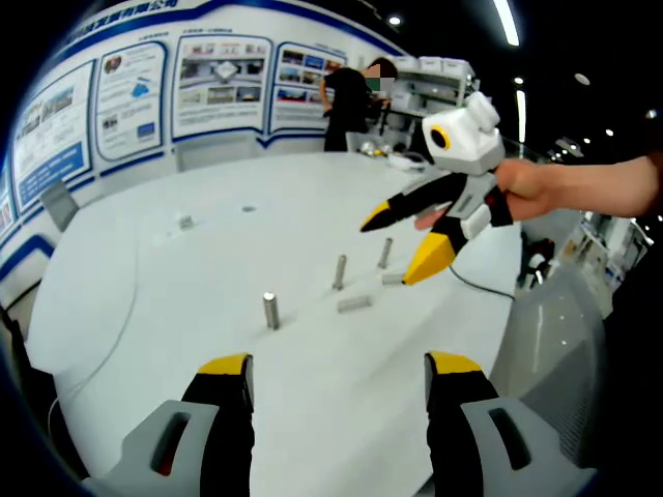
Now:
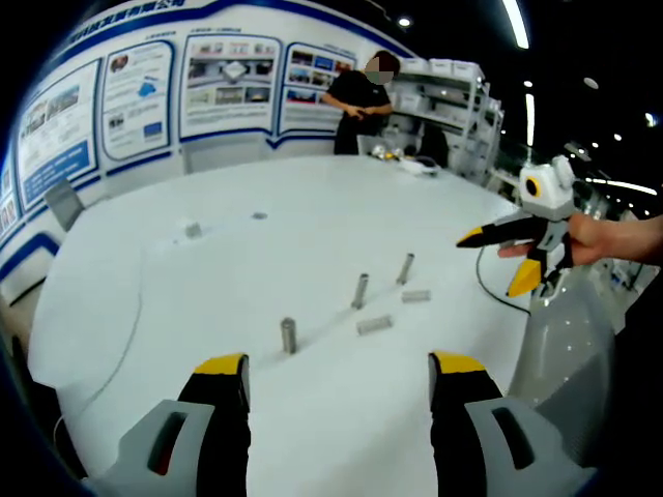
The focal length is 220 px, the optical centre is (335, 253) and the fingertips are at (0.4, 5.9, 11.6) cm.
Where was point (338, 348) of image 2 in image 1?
[319, 325]
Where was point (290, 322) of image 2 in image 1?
[272, 298]
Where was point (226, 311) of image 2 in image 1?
[215, 294]
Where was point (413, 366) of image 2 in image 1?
[393, 345]
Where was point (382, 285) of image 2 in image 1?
[362, 267]
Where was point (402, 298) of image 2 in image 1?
[382, 281]
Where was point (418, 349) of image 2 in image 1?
[396, 329]
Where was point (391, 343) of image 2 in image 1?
[371, 322]
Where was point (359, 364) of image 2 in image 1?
[339, 340]
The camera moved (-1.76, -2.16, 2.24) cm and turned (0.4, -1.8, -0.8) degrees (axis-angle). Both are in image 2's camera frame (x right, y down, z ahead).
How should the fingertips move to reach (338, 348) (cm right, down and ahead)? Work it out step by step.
Match in image 1: (319, 325)
Lens distortion: too large to triangulate
Depth: about 25.4 cm
Right of the camera: about 0.3 cm
Down from the camera: about 11.7 cm
Offset = (right, down, depth) - fingertips = (0.3, 11.7, 25.4) - (0.4, 5.9, 11.6) = (-0.1, 5.8, 13.8) cm
Would closing now pinch that exact spot? no
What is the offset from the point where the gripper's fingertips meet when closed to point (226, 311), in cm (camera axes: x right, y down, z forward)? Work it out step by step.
Match in image 1: (215, 294)
Lens distortion: too large to triangulate
Depth: about 27.2 cm
Right of the camera: about -15.2 cm
Down from the camera: about 8.0 cm
Offset = (right, down, depth) - fingertips = (-15.2, 8.0, 27.2) - (0.4, 5.9, 11.6) = (-15.6, 2.1, 15.6) cm
Would closing now pinch that exact spot? no
